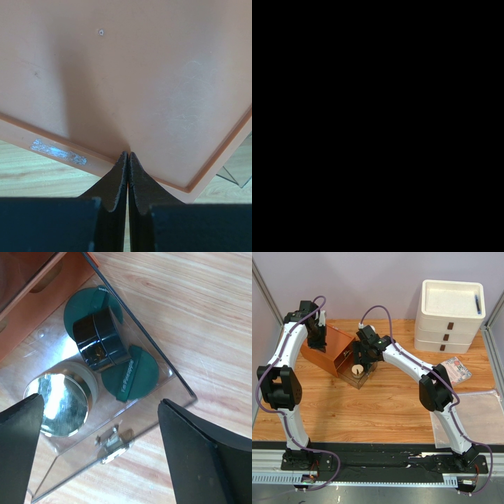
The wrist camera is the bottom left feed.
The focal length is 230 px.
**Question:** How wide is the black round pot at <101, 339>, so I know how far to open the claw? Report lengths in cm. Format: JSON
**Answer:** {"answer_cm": 3}

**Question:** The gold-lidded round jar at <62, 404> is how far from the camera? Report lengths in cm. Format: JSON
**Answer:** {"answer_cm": 17}

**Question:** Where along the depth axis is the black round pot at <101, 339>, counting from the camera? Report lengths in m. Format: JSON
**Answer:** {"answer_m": 0.16}

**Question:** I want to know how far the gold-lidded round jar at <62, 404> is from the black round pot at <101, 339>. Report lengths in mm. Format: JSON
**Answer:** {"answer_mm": 57}

